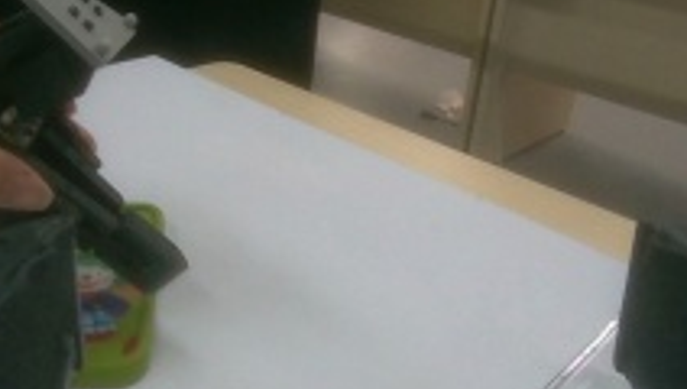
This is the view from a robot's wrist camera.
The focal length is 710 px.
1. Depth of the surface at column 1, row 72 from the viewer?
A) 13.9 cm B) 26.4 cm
B)
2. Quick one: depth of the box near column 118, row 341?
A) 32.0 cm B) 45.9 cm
A)
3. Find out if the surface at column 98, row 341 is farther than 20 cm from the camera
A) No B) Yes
B)
